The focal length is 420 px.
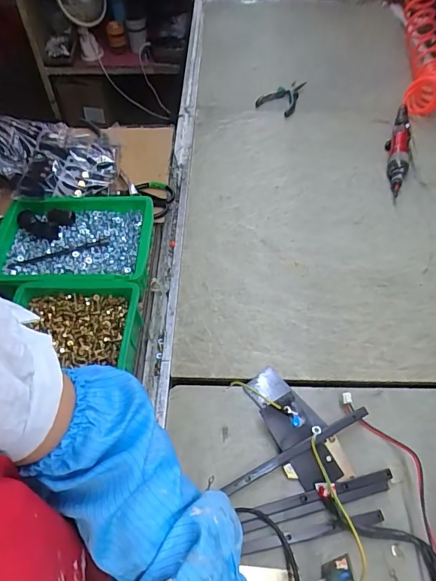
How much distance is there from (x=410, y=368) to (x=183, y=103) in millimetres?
778

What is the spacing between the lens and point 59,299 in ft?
2.005

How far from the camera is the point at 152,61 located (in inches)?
68.34

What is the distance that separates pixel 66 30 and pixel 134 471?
6.280ft

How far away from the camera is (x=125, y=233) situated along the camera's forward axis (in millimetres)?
709

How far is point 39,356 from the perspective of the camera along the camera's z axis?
0.802 ft

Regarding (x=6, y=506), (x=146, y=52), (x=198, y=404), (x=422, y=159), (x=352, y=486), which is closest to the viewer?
(x=6, y=506)

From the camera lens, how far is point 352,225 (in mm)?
780

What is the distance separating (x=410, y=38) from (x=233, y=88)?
50.5cm

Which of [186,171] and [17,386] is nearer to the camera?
[17,386]

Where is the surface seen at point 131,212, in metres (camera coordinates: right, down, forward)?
(-0.147, -0.134, 0.717)

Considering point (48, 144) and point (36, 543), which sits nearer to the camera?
point (36, 543)

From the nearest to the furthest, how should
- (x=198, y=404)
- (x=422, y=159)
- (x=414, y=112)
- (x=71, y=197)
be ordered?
(x=198, y=404) → (x=71, y=197) → (x=422, y=159) → (x=414, y=112)

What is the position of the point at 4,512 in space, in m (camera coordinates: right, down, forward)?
(-0.101, 0.105, 0.198)

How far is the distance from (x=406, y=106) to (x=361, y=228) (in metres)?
0.394

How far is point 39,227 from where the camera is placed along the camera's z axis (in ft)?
2.310

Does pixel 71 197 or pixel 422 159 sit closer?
pixel 71 197

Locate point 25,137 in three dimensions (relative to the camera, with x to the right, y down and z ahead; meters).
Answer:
(-0.371, -0.295, 0.809)

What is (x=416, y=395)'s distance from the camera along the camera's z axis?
1.932ft

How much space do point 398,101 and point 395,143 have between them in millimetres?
188

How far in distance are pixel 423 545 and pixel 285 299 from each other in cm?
36.8

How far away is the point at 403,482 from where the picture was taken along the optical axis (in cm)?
52.0

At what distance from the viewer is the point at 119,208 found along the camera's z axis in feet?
2.363
